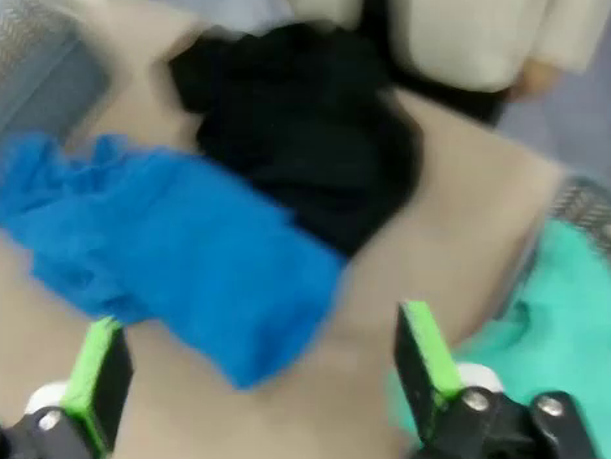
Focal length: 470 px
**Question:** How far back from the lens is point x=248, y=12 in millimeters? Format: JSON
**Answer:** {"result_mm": 1713}

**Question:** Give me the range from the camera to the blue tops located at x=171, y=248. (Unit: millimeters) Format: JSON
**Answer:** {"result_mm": 423}

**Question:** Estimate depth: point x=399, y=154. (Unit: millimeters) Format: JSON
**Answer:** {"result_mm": 450}

